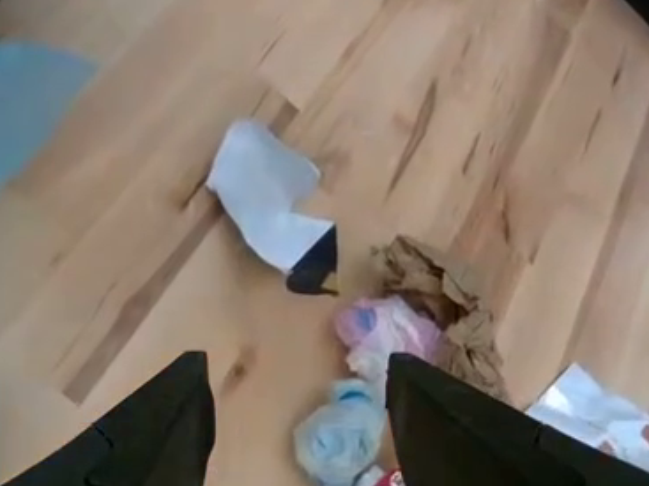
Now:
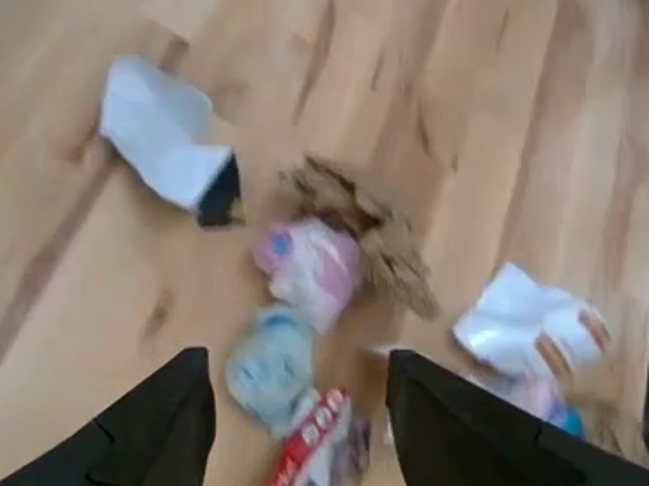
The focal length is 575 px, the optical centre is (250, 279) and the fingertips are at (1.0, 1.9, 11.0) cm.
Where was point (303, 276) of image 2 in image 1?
[382, 352]
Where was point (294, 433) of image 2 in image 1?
out of view
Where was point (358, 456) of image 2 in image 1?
out of view
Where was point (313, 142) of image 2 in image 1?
[404, 221]
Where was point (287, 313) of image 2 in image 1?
[362, 388]
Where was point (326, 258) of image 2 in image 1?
[406, 339]
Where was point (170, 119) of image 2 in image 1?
[275, 183]
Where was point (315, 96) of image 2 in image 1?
[408, 175]
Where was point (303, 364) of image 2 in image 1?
[374, 442]
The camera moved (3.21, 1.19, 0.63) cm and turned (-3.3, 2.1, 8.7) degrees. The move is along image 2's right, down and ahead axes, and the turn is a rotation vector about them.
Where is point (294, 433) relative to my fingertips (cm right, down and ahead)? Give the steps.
In image 1: out of view, so can't triangulate
Depth by eye ≈ 26.6 cm
Right of the camera = (x - centre x) × depth / focal length = (294 - 250) × 26.6 / 575 = 2.0 cm
Down from the camera = (y - centre y) × depth / focal length = (433 - 279) × 26.6 / 575 = 7.1 cm
Offset = (right, down, depth) - fingertips = (2.0, 7.1, 26.6) - (1.0, 1.9, 11.0) = (1.0, 5.2, 15.6) cm
Would closing now pinch that exact spot? no
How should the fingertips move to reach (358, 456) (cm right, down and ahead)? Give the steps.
In image 1: out of view, so can't triangulate
Depth by eye ≈ 28.4 cm
Right of the camera = (x - centre x) × depth / focal length = (358 - 250) × 28.4 / 575 = 5.3 cm
Down from the camera = (y - centre y) × depth / focal length = (456 - 279) × 28.4 / 575 = 8.7 cm
Offset = (right, down, depth) - fingertips = (5.3, 8.7, 28.4) - (1.0, 1.9, 11.0) = (4.3, 6.8, 17.4) cm
Would closing now pinch that exact spot? no
